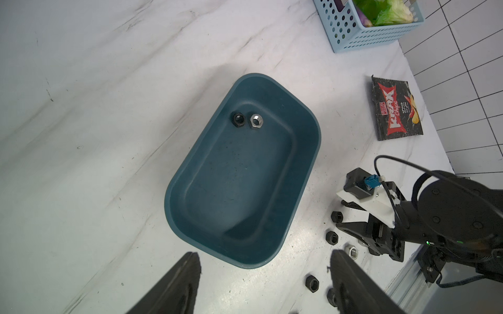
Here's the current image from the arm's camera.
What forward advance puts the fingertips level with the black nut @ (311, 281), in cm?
12.1
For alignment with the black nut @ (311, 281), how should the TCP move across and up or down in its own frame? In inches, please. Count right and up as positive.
+3.5, -9.1
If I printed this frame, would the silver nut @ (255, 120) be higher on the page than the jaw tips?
yes
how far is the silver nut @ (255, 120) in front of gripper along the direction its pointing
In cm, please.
25.2
